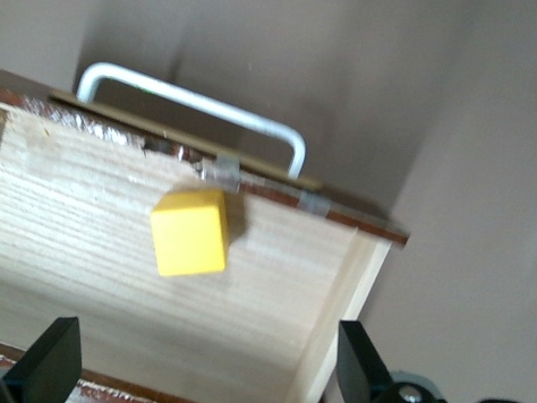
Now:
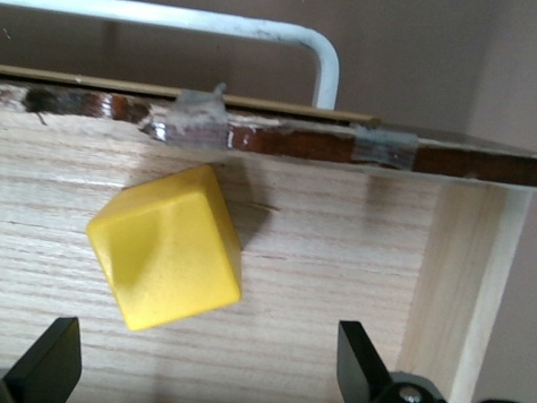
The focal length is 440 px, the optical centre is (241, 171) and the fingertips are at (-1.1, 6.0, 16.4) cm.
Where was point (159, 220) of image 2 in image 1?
[190, 218]
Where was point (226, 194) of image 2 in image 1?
[228, 210]
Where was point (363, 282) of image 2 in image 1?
[298, 279]
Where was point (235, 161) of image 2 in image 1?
[236, 191]
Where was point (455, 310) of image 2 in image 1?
[344, 302]
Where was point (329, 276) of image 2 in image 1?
[278, 271]
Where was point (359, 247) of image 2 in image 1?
[300, 257]
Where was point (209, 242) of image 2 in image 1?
[214, 236]
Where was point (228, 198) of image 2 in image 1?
[228, 213]
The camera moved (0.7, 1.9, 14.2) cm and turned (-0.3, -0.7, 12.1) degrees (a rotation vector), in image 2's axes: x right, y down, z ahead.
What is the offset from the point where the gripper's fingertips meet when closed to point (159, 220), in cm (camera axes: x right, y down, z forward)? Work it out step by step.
In image 1: (190, 218)
Lens distortion: small
With the camera's turn undone = (190, 218) rotated by (0.3, 0.7, -12.1) degrees = (206, 225)
Disparity in x = 206 - 159 = 47 px
Pixels from centre = 206 - 241 = -35 px
Depth = (focal length * move right - pixels from centre * move ahead) / disparity = (440 * 0.7 - (-35) * 14.2) / 47 = (308 - (-497)) / 47 = 805 / 47 = 17.1 cm
Right of the camera = (x - centre x) * depth / focal length = (159 - 241) * 17.1 / 440 = -3.2 cm
Down from the camera = (y - centre y) * depth / focal length = (220 - 171) * 17.1 / 440 = 1.9 cm
Offset = (right, down, depth) - fingertips = (-3.2, 1.9, 17.1) - (-1.1, 6.0, 16.4) = (-2.1, -4.1, 0.7) cm
Between the fingers? no
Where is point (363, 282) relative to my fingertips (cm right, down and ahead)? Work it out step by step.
In image 1: (298, 279)
Lens distortion: small
With the camera's turn undone = (298, 279) rotated by (0.3, 0.7, -12.1) degrees = (325, 262)
Disparity in x = 325 - 363 = -38 px
Pixels from centre = 325 - 241 = 84 px
Depth = (focal length * move right - pixels from centre * move ahead) / disparity = (440 * 0.7 - 84 * 14.2) / (-38) = (308 - 1192.8) / (-38) = -884.8 / (-38) = 23.3 cm
Right of the camera = (x - centre x) * depth / focal length = (363 - 241) * 23.3 / 440 = 6.5 cm
Down from the camera = (y - centre y) * depth / focal length = (282 - 171) * 23.3 / 440 = 5.9 cm
Offset = (right, down, depth) - fingertips = (6.5, 5.9, 23.3) - (-1.1, 6.0, 16.4) = (7.6, -0.1, 6.9) cm
Between the fingers? no
